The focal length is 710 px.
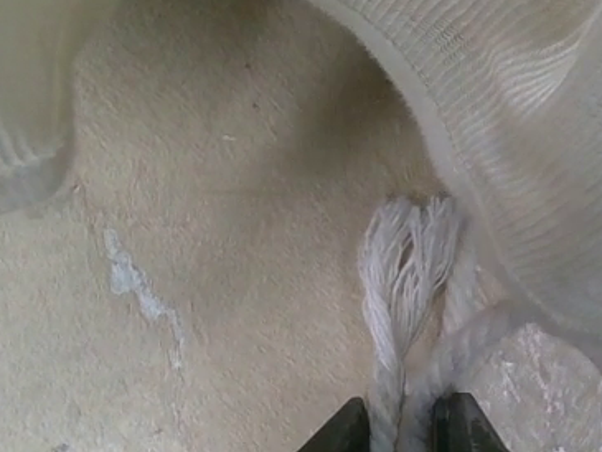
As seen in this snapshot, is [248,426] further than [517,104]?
Yes

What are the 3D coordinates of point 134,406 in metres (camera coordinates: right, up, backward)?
(-0.033, -0.037, -0.149)

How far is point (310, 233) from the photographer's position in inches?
5.99

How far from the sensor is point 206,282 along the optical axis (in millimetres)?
151

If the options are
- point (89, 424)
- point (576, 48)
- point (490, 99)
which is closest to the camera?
point (576, 48)

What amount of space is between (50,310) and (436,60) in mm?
97

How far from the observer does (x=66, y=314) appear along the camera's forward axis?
15.0 cm

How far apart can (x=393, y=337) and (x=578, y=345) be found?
5.7 centimetres

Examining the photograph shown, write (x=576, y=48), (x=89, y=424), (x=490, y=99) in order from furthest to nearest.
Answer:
(x=89, y=424), (x=490, y=99), (x=576, y=48)

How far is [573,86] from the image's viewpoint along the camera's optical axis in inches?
2.44

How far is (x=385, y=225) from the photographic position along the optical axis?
0.152 m

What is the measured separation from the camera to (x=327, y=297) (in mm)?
152

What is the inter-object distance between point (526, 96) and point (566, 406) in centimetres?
10.4

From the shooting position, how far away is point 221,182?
0.152 m

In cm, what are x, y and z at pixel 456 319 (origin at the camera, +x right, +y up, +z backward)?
(3.4, -2.0, -15.1)

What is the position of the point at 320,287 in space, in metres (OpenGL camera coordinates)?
(0.005, -0.013, -0.152)

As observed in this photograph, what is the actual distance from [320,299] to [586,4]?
3.97 inches

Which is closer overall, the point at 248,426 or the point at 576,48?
the point at 576,48

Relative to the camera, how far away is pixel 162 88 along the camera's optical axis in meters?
0.153

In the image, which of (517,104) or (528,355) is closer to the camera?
(517,104)

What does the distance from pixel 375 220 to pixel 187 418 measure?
56 mm

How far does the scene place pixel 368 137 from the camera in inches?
6.05
